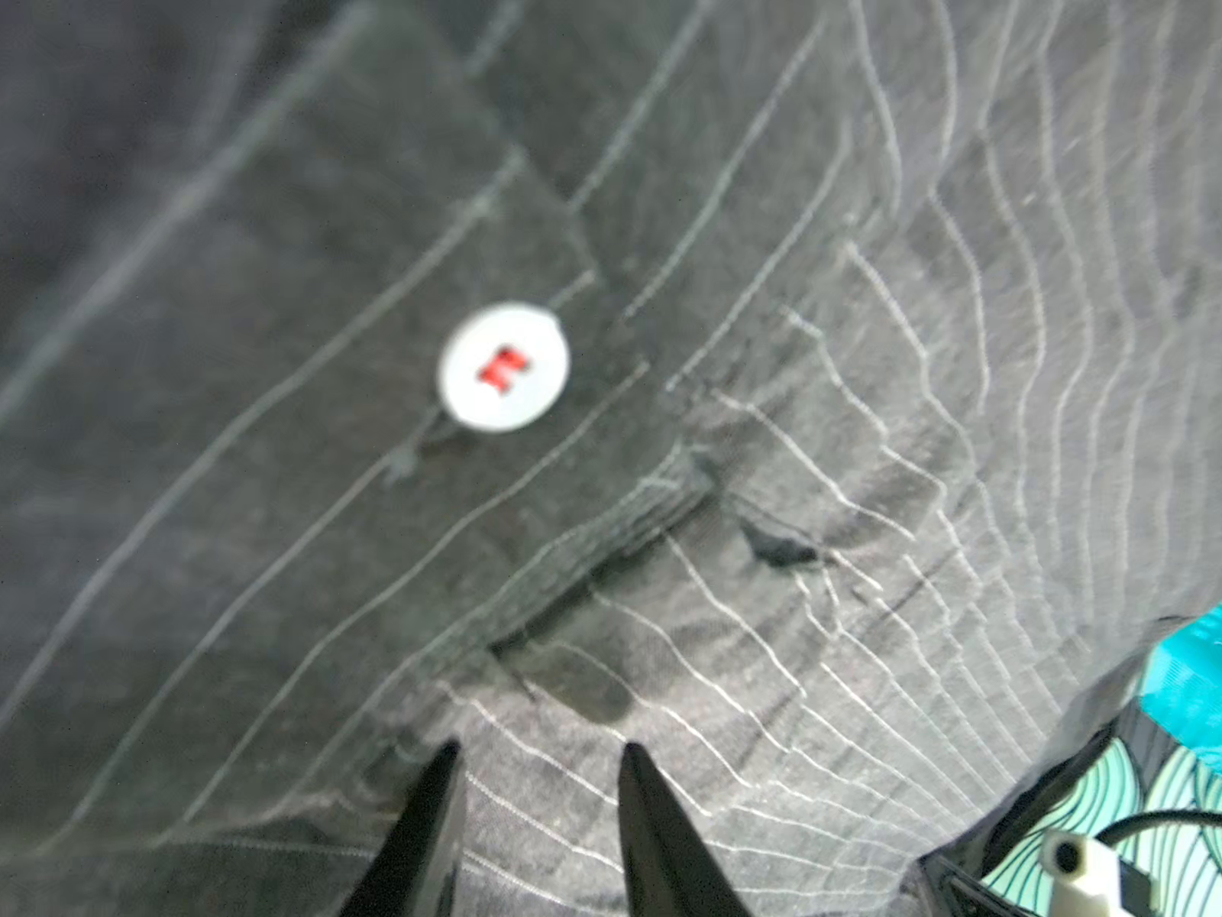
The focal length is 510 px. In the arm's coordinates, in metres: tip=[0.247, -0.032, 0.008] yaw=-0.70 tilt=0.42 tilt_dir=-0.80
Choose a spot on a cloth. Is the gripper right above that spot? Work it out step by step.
Cloth: at (897, 243)
Spot straight below the gripper: (525, 751)
Offset right in the picture ≈ 0.057 m
Offset up in the picture ≈ 0.081 m
Picture right, in the arm's axes = (cos(yaw), sin(yaw)) = (cos(-0.70), sin(-0.70)) = (0.765, -0.644)
Picture up, in the arm's axes = (-sin(yaw), cos(yaw)) = (0.644, 0.765)
Move = offset right × picture right + offset up × picture up = 0.057 × (0.765, -0.644) + 0.081 × (0.644, 0.765) = (0.096, 0.025) m
Goal = tip + move = (0.247, -0.032) + (0.096, 0.025) = (0.343, -0.007) m
Length of the move = √(0.096² + 0.025²) = 0.099 m
Lined up (within 0.02 m)? 0.099 ≥ 0.02, so no
